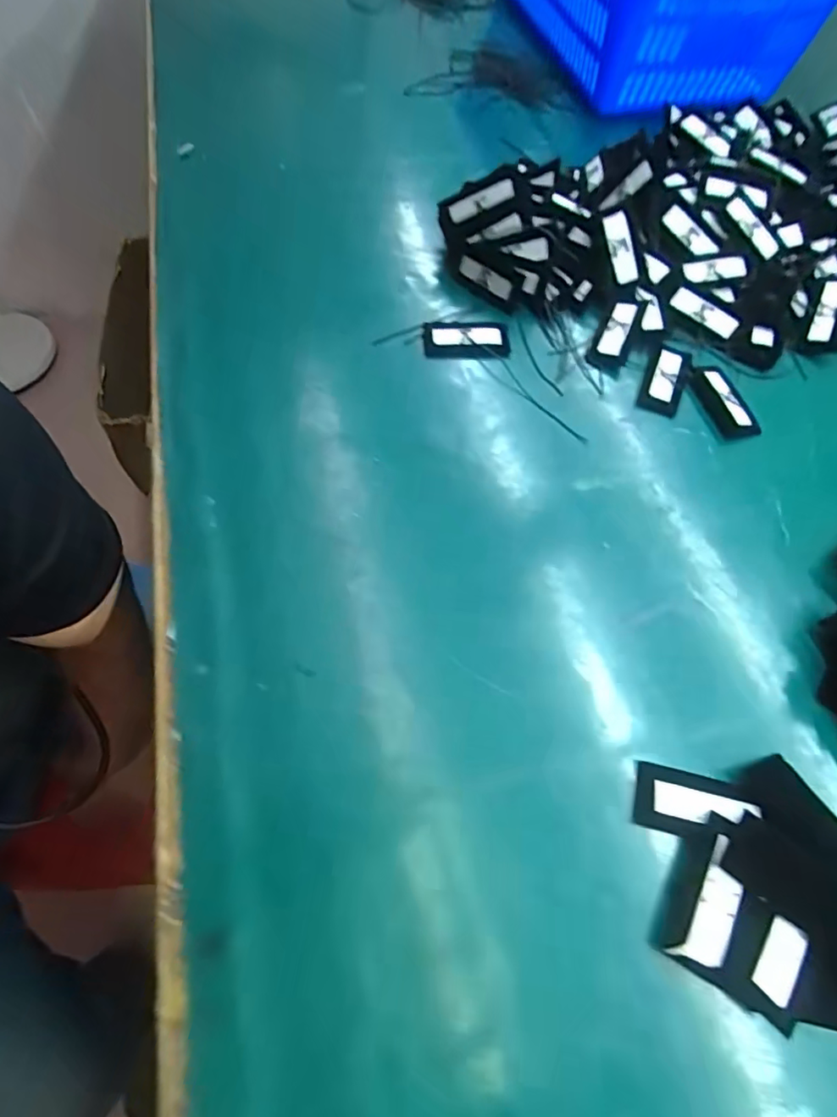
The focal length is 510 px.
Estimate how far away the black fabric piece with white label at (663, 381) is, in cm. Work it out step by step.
Edge pixels: (675, 348), (653, 413)
Actual size ≈ 5.7 cm
Size in the image = √((675 − 653)² + (413 − 348)²) = 69 px
Distance from the camera = focal length × actual size / size in the image = 510 × 5.7 / 69 = 42.1 cm
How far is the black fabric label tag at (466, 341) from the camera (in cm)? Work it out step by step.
Edge pixels: (422, 341), (509, 341)
Actual size ≈ 7.4 cm
Size in the image = 509 − 422 = 87 px
Distance from the camera = focal length × actual size / size in the image = 510 × 7.4 / 87 = 43.4 cm
